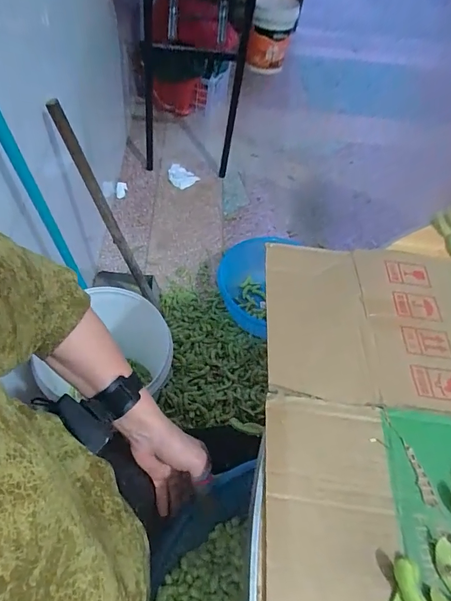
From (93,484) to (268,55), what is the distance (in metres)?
2.58

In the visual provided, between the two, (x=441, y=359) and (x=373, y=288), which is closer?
(x=441, y=359)

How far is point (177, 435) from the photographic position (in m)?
0.41

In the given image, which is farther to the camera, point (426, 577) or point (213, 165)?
point (213, 165)

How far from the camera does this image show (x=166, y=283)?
1464 mm

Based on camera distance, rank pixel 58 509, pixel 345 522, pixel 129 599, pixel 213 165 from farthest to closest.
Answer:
pixel 213 165 → pixel 345 522 → pixel 129 599 → pixel 58 509

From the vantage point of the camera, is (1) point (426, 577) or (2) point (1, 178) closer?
(1) point (426, 577)

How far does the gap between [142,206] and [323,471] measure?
5.204 feet

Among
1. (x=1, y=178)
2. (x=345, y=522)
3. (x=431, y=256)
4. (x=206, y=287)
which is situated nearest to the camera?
(x=345, y=522)

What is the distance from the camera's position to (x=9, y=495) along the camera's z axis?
183 mm

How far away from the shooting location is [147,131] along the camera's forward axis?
2.14 m

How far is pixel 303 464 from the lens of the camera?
346mm

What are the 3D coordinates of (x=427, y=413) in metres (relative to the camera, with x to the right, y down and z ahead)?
(0.200, 0.117, 0.397)

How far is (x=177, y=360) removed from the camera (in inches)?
44.79

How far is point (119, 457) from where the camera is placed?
444 mm

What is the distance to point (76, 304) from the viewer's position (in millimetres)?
381

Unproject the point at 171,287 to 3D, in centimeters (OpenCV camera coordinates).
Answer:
(-21.6, -4.4, 144.5)

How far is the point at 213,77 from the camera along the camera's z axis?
2003mm

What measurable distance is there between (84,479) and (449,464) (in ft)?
1.15

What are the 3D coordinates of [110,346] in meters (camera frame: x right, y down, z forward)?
(-0.128, 0.052, 0.401)

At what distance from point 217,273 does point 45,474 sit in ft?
4.26

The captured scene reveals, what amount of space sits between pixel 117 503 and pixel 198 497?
0.16m

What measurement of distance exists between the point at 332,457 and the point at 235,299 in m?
1.08
